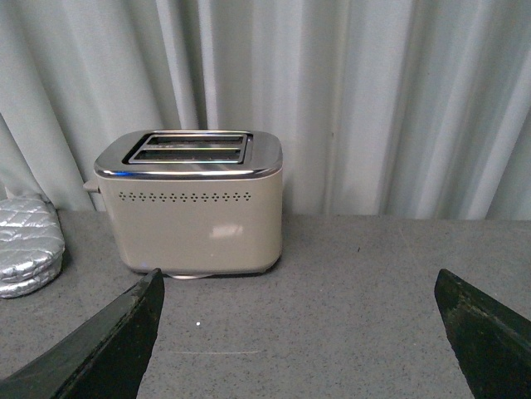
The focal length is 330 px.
From the tips of the fingers, how far forward along the approach axis is the toaster?
[A] 0.288 m
[B] 0.490 m
A
left or right of the jaws: the toaster
[A] left
[B] right
A
